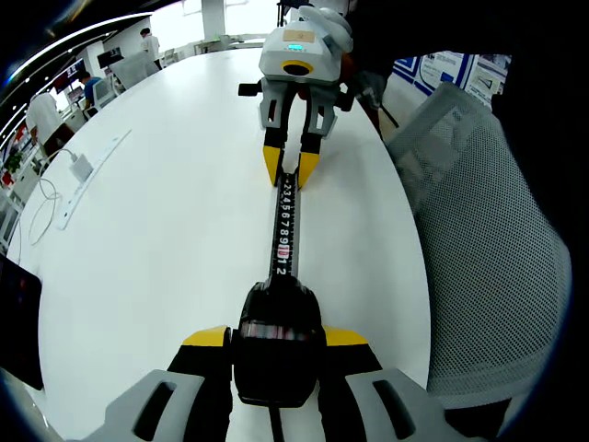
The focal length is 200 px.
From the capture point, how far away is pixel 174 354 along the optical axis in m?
0.137

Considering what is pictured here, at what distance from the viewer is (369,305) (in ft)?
0.565

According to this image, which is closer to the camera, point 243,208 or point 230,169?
point 243,208

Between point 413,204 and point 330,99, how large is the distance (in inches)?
8.53

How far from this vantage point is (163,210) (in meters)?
0.214

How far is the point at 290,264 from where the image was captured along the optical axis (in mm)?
185

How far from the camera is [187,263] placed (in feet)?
0.602

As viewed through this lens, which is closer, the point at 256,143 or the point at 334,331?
the point at 334,331

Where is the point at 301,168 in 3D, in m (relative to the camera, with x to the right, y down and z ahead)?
(0.020, -0.074, 0.212)

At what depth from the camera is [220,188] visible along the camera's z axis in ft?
0.768

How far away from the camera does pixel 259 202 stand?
0.226 meters

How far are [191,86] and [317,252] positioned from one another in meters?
0.680

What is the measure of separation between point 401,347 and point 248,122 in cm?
40.7

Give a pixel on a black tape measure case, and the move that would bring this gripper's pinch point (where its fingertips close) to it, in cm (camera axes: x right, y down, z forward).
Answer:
[277, 336], offset (-0.6, -1.3, -3.8)

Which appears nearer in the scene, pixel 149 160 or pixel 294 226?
pixel 294 226

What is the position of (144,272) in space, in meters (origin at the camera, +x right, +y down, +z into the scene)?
(-0.154, 0.043, 0.174)

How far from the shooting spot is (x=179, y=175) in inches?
9.65

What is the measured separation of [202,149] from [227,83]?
1.255 feet
